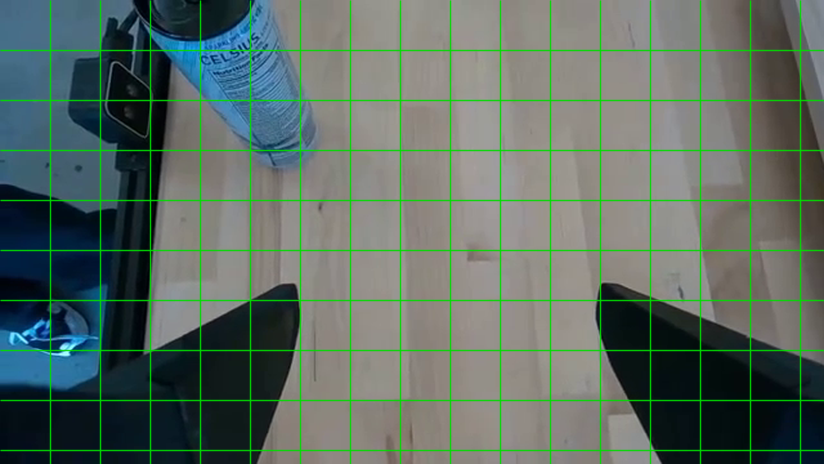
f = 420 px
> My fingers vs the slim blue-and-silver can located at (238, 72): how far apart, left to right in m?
0.094 metres to the left
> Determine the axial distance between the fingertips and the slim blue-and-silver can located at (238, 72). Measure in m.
~0.118 metres
